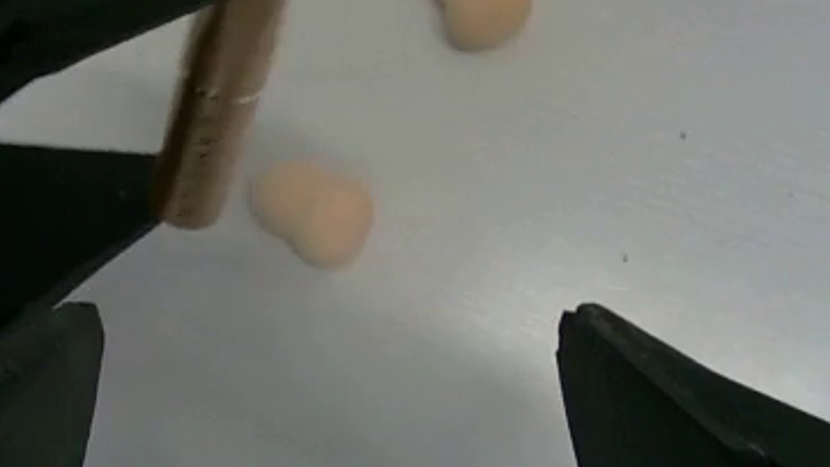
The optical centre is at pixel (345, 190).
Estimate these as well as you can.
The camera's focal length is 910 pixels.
- The copper tube's position minus the fingertip position, in camera axes x right, y down, z forward, units of mm: what is it?
= (-22, -56, 50)
